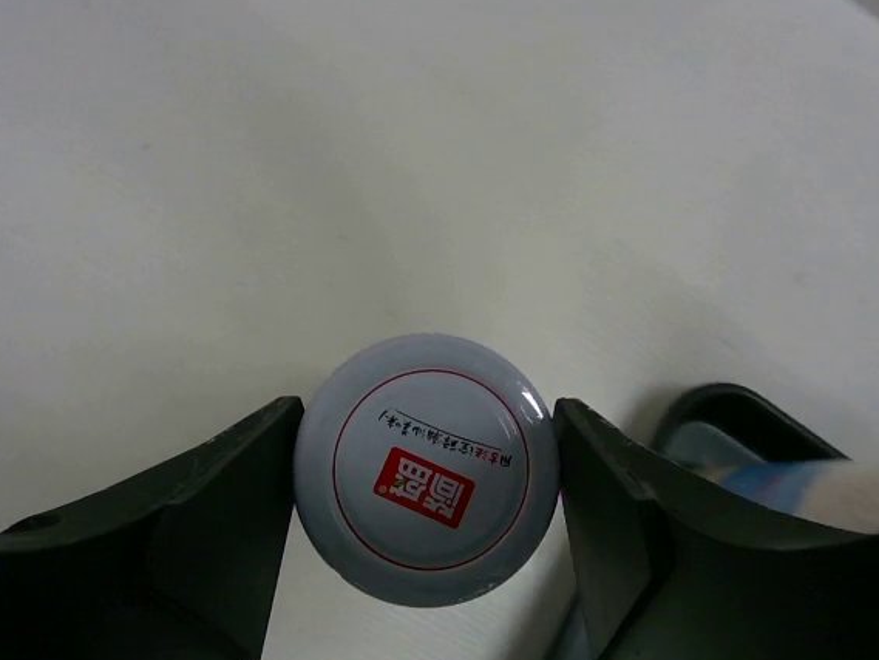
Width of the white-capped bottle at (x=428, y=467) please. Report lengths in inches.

Approximately 2.2 in.

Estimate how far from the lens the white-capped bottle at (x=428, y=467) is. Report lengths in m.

The depth is 0.127 m.

